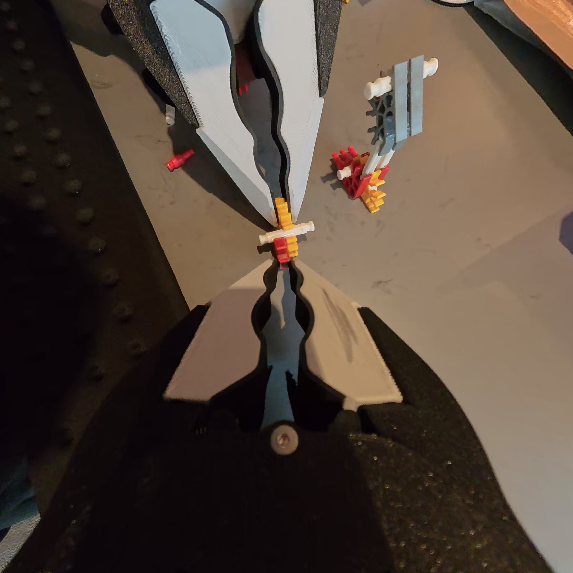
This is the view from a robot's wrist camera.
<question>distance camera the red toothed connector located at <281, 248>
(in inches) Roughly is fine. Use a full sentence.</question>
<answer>From the lens, the red toothed connector located at <281, 248> is about 5 inches away.</answer>
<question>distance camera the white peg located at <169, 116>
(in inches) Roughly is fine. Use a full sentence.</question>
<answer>From the lens, the white peg located at <169, 116> is about 7 inches away.</answer>
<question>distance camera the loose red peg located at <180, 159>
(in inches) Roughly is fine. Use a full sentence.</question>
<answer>From the lens, the loose red peg located at <180, 159> is about 7 inches away.</answer>
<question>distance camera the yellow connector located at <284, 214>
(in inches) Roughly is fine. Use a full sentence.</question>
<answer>From the lens, the yellow connector located at <284, 214> is about 6 inches away.</answer>
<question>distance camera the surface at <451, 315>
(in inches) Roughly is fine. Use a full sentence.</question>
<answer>From the lens, the surface at <451, 315> is about 6 inches away.</answer>
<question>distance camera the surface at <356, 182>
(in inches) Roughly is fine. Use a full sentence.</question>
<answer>From the lens, the surface at <356, 182> is about 6 inches away.</answer>
